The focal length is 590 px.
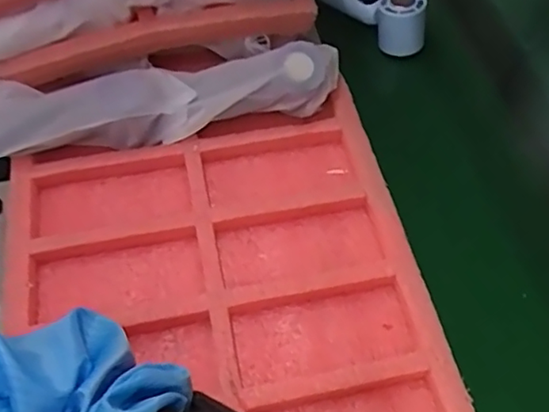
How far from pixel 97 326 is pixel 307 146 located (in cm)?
27.9

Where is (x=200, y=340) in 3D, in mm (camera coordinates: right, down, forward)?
(-60, 110, 483)

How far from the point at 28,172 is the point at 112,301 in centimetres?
15.8

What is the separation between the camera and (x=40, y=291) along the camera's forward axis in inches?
19.93

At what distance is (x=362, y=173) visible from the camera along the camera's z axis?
541mm

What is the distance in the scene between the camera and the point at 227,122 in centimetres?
57.8

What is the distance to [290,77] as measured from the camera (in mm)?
555

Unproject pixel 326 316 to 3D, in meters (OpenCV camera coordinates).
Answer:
(0.043, 0.091, 0.483)

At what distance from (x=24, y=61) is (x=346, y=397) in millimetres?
413

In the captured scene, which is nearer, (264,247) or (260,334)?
(260,334)

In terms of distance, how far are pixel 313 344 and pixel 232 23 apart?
321mm

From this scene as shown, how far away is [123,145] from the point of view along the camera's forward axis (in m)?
0.57

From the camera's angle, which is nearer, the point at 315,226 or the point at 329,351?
the point at 329,351

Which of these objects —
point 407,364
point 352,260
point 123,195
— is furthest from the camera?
point 123,195

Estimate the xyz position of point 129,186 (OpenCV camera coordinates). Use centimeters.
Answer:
(-13.9, -1.9, 57.1)

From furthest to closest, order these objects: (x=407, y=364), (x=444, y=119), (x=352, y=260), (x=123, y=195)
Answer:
1. (x=444, y=119)
2. (x=123, y=195)
3. (x=352, y=260)
4. (x=407, y=364)

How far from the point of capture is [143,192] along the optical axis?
571 millimetres

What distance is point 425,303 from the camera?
48.1 centimetres

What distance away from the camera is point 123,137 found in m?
0.56

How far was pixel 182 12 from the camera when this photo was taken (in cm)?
59.6

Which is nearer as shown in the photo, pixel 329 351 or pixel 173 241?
pixel 329 351

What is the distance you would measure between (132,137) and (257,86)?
12.8 cm

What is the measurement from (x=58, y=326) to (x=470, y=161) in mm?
576
